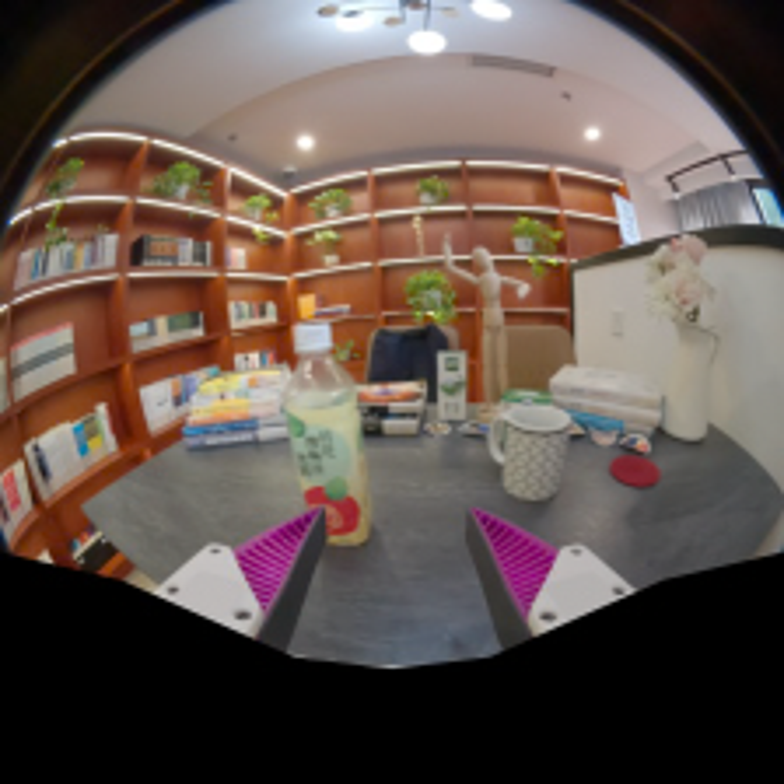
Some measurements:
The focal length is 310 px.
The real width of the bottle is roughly 6cm.
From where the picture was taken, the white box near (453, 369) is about 57cm away.
